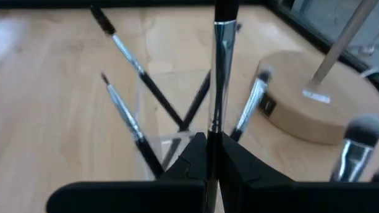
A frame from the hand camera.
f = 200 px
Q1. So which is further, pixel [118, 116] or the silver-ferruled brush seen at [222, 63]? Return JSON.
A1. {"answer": "pixel [118, 116]"}

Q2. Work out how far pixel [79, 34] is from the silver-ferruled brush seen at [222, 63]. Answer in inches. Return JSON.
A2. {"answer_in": 13.2}

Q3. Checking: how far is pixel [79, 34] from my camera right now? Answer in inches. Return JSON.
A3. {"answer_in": 12.9}

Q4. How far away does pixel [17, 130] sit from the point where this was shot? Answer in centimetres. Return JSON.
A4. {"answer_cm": 19.6}

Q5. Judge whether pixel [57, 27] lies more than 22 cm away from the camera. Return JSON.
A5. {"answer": true}

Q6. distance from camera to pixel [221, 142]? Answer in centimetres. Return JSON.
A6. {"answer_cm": 8.9}

